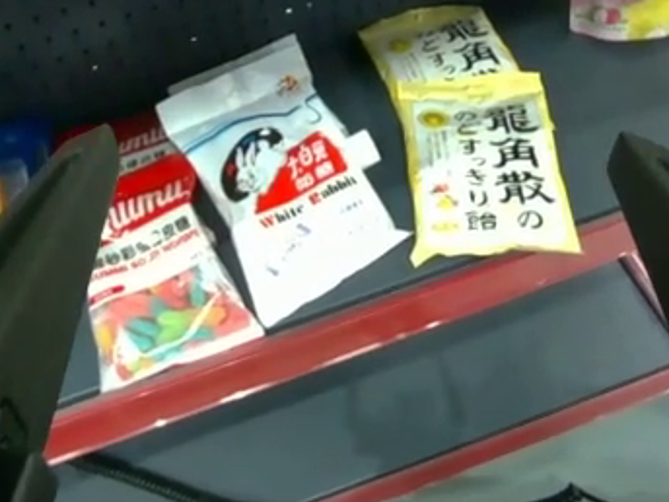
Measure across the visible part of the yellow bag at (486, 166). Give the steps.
Actual span ≈ 12.4 cm
Endpoints: (409, 173), (557, 161)
Span in the image = sqrt((557 - 409)^2 + (173 - 161)^2) = 148 px
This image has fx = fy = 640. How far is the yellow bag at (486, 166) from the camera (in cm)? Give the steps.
Distance = focal length * actual span / span in the image = 640 * 12.4 / 148 = 53.6 cm
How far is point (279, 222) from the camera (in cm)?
51.7
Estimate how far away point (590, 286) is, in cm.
91.4
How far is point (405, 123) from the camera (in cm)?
58.7
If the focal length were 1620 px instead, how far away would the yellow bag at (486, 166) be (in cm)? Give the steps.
Distance = focal length * actual span / span in the image = 1620 * 12.4 / 148 = 135.7 cm
